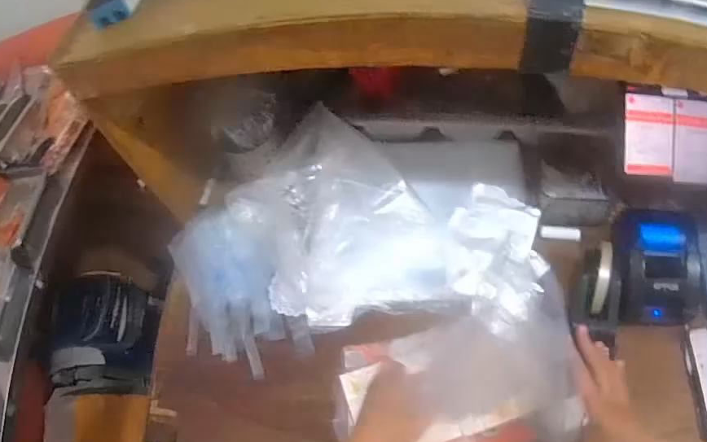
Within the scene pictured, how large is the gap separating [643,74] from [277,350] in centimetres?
57.0

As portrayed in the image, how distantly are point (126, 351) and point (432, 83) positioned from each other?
1185mm

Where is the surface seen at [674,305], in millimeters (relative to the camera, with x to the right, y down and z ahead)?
(420, 106, 558)

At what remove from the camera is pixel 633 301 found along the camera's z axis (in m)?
0.573

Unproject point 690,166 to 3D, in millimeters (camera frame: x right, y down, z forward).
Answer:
(483, -96, 612)

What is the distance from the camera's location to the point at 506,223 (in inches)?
27.17

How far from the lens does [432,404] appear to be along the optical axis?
49.2 centimetres

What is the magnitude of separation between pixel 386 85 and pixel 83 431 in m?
1.329

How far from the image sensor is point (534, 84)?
2.417 ft

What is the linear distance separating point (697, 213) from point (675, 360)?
0.827ft

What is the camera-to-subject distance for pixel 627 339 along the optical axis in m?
0.588

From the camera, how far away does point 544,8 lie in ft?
1.219

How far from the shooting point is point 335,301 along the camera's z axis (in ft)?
2.290

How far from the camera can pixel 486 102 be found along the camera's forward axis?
29.72 inches

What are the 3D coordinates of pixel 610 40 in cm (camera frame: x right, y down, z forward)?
(20.7, -16.2, 36.8)

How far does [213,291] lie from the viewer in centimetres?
75.2
